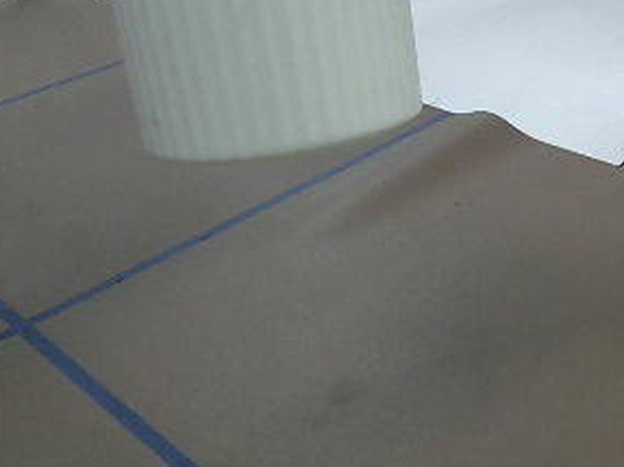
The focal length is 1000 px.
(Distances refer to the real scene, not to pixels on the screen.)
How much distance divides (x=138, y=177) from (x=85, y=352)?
0.787 feet

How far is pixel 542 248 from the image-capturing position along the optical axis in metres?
0.670

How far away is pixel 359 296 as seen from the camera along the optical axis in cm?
65.8

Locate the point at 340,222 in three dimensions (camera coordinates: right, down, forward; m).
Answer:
(0.021, -0.008, 0.746)

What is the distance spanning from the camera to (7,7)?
137.7 centimetres

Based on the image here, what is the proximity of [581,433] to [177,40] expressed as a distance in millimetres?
343

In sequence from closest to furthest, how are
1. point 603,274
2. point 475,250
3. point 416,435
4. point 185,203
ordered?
point 416,435 < point 603,274 < point 475,250 < point 185,203

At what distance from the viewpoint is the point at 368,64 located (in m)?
0.266

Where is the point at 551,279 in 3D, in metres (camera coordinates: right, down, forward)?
(0.154, 0.030, 0.636)

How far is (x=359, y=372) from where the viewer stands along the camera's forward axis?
23.31 inches

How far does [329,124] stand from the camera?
0.264 m

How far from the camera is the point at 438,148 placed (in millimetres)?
824

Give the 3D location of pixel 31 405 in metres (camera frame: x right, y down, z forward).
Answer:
(-0.161, 0.100, 0.622)

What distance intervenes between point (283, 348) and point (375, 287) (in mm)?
79

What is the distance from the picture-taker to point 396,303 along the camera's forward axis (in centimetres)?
64.6

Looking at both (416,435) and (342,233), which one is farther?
(342,233)

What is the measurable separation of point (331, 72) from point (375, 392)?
341mm

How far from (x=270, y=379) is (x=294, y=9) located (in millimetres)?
375

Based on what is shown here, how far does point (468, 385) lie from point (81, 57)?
0.735 meters

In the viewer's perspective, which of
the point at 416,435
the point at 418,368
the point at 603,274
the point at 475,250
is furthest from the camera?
the point at 475,250

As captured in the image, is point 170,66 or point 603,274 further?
point 603,274

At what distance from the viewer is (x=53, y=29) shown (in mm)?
1263

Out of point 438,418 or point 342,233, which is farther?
point 342,233
